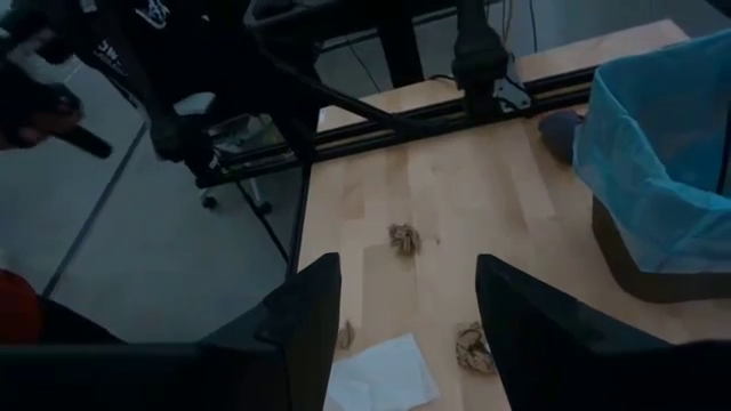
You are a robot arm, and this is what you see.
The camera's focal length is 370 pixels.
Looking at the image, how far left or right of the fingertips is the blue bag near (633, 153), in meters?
right by 0.213 meters
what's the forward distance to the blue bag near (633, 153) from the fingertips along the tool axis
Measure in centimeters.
21.3 centimeters
